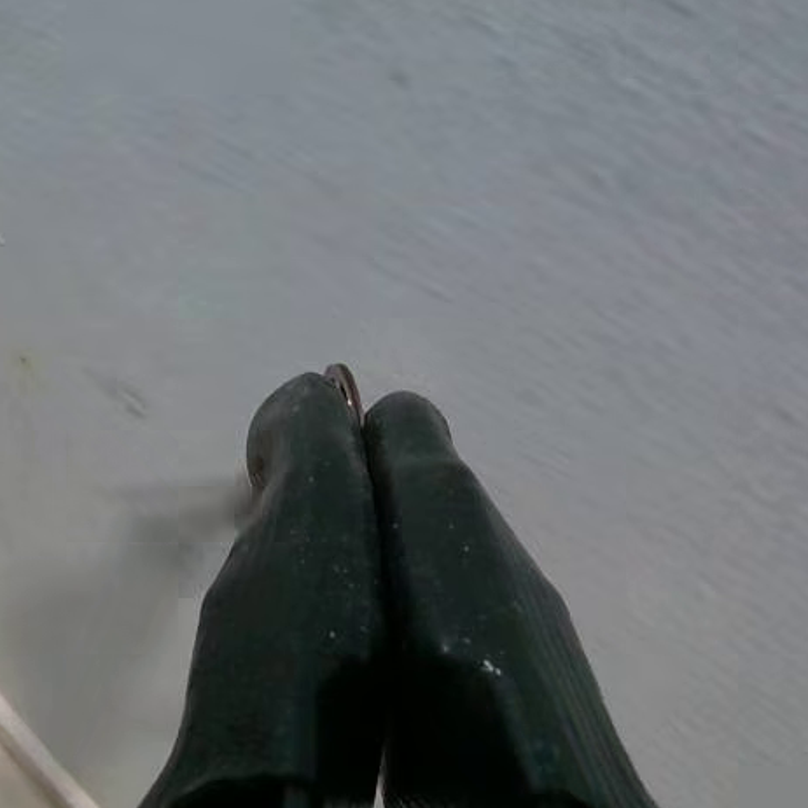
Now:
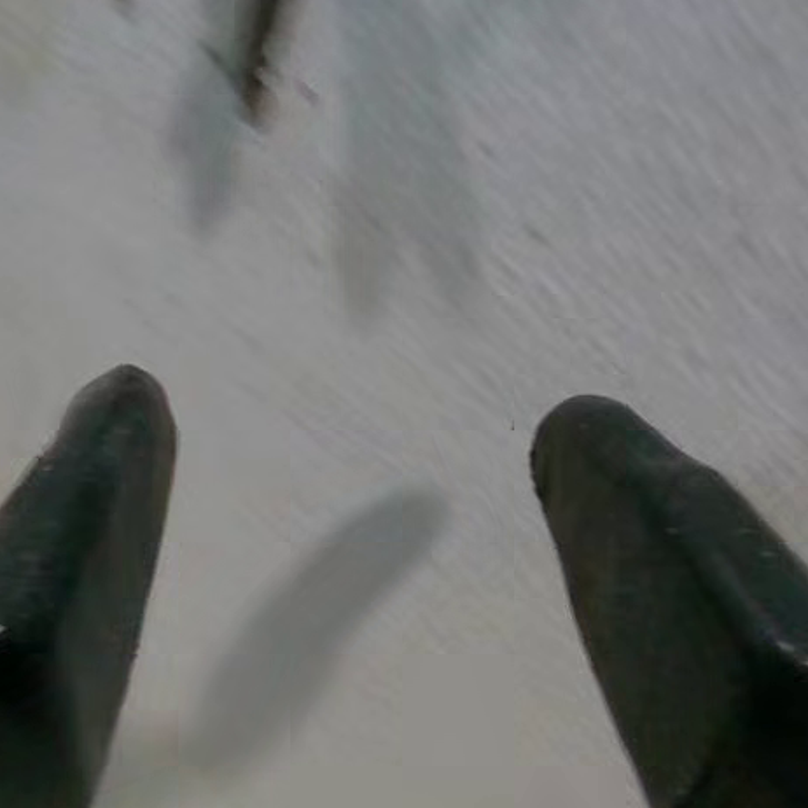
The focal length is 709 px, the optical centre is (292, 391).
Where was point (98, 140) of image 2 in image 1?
out of view
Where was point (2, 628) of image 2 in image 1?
on the gripper
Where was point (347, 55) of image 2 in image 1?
out of view
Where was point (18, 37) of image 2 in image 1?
out of view
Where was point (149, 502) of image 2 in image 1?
on the gripper
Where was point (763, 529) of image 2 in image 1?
on the gripper
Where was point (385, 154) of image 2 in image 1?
out of view
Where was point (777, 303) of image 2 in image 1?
out of view
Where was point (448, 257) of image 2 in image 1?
out of view
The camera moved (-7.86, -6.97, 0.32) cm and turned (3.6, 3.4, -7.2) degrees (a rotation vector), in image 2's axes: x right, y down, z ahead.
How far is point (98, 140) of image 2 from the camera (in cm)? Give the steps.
In image 1: out of view, so can't triangulate
Depth by eye ~ 18.6 cm
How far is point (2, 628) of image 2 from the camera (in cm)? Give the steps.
In image 1: it moves with the camera, so can't triangulate
Depth by eye ~ 5.7 cm
